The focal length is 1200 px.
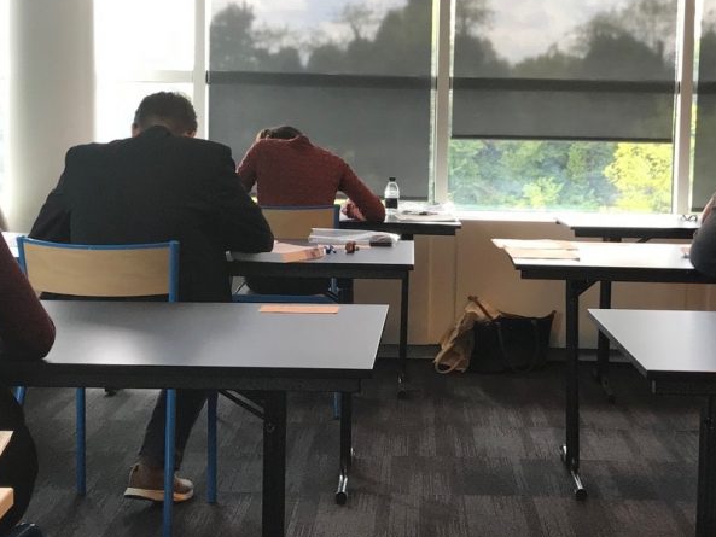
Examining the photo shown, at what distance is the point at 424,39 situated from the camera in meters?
6.46

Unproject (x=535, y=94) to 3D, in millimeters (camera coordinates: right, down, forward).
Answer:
(972, -950, 6469)

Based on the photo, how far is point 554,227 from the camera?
19.9ft

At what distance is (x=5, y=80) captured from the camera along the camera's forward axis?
604 centimetres

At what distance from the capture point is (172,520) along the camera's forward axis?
3.31 m

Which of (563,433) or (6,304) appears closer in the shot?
(6,304)

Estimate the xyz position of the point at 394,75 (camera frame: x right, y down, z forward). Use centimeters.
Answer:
(20, -105, 650)

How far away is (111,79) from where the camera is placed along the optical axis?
653 centimetres

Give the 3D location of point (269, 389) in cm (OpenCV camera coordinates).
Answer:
(-15, 21, 213)

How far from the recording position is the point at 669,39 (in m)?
6.39

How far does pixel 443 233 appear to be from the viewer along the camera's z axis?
18.7ft

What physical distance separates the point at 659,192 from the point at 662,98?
518 mm

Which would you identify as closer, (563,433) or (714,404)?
(714,404)

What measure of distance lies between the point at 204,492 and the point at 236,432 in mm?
742

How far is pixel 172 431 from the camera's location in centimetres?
336

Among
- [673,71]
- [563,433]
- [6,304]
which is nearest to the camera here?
[6,304]

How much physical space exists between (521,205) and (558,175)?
0.27 m

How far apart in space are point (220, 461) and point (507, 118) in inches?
119

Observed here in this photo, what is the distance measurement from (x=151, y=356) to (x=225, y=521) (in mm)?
1489

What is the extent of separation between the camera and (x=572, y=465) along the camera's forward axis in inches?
157

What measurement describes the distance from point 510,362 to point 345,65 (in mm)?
1882

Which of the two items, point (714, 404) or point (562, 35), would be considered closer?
point (714, 404)

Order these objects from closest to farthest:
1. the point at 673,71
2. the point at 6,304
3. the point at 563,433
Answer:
the point at 6,304 → the point at 563,433 → the point at 673,71
